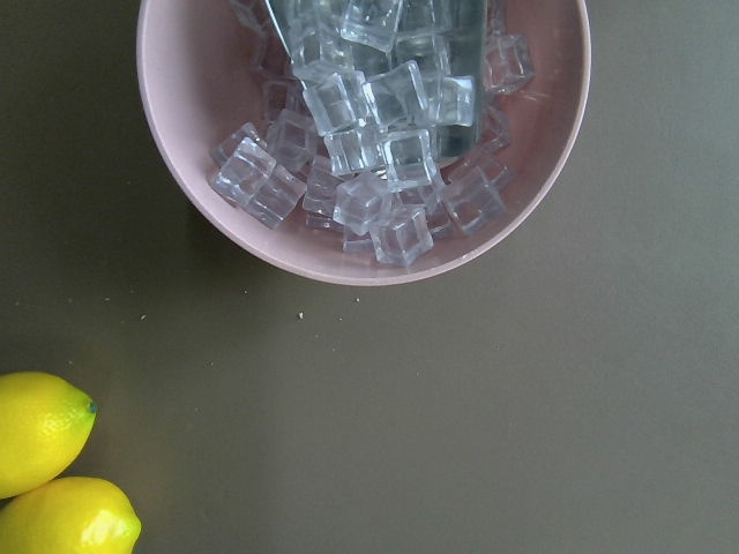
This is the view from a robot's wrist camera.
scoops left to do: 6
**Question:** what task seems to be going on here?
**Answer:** maybe scooping ice for drinks

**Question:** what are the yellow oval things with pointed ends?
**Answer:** lemons, maybe fake ones

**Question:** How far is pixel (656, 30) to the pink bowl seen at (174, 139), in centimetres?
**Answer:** 29.9

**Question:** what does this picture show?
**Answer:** a pink bowl of clear ice-like cubes with something flat and shiny in it, and two lemons off to the side on a grey-brown surface.

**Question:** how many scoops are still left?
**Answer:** there are 6 scoops left.

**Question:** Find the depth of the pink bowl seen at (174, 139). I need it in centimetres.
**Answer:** 24.4

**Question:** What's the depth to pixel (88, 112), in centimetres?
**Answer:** 32.5

